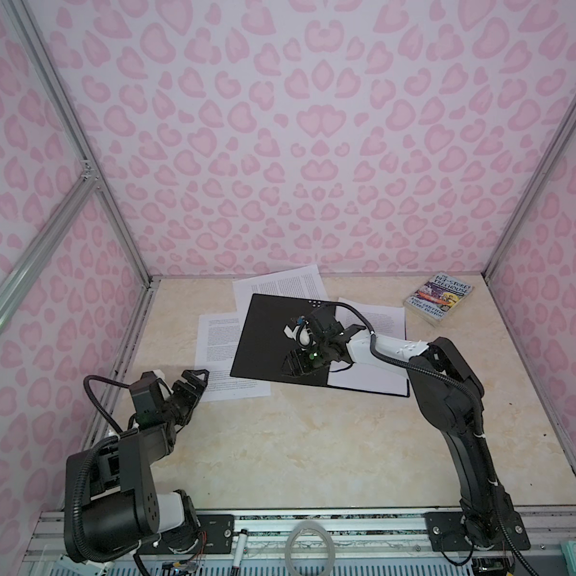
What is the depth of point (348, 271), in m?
1.265
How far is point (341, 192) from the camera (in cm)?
103.7
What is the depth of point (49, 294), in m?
0.817
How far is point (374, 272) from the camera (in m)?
1.266
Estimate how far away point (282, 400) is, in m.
0.946
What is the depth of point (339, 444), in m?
0.872
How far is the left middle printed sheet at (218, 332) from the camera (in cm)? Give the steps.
Opposite edges: (196, 332), (240, 332)
True size ≈ 13.3 cm
Apparent size = 240 − 196 = 44 px
Focal length ≈ 360 px
Depth = focal length × true size / apparent size = 360 × 13.3 / 44 = 108.8 cm
